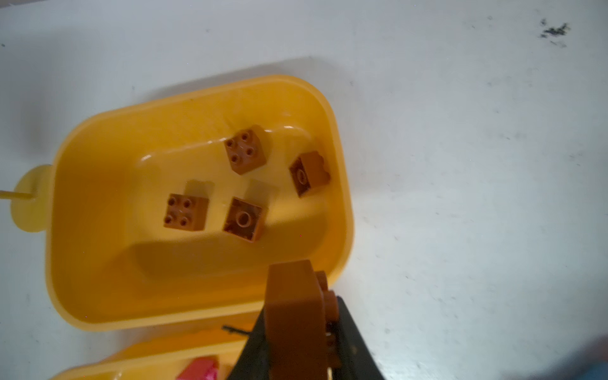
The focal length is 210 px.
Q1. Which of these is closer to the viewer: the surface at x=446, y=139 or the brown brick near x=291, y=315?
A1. brown brick near x=291, y=315

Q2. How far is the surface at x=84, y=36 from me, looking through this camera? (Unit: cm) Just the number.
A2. 28.6

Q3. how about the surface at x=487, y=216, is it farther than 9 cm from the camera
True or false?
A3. True

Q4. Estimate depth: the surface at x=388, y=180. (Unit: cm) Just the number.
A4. 21.6

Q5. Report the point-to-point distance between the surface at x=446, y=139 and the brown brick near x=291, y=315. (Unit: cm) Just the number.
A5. 22.6

